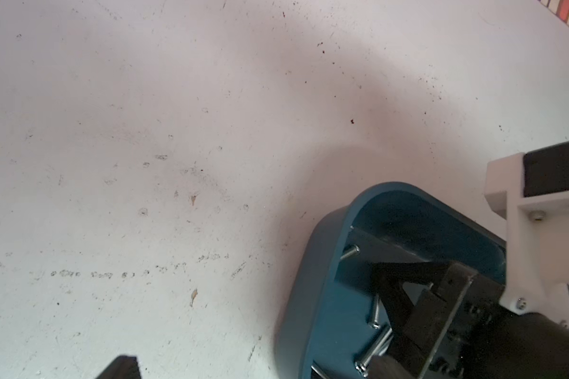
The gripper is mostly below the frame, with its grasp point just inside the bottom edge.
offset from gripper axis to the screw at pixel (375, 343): 0.100 m to the right / 0.127 m down
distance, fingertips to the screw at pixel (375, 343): 0.199 m
